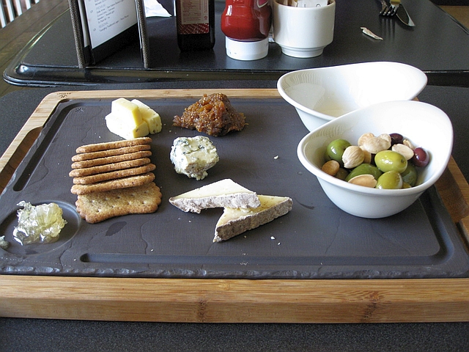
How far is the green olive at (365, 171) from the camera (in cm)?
37.1
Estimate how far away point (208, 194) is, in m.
0.381
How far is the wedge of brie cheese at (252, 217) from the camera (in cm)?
36.6
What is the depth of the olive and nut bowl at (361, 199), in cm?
39.0
